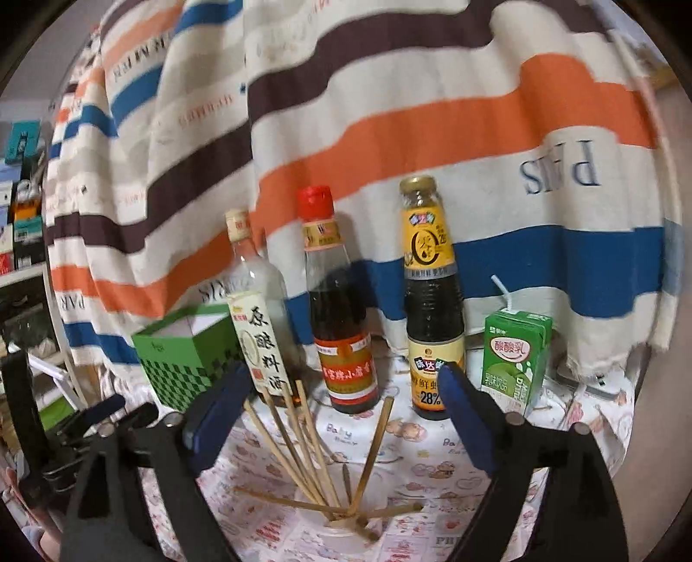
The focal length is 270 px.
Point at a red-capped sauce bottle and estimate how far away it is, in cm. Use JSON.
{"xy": [337, 309], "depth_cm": 26.9}
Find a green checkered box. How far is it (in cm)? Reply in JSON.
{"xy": [186, 350], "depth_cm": 26.9}
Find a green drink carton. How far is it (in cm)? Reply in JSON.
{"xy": [517, 336], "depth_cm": 20.3}
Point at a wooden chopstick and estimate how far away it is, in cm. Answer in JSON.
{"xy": [388, 404], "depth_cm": 19.1}
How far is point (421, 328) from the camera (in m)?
0.233
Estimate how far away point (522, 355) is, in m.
0.202
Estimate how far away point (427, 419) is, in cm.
25.7
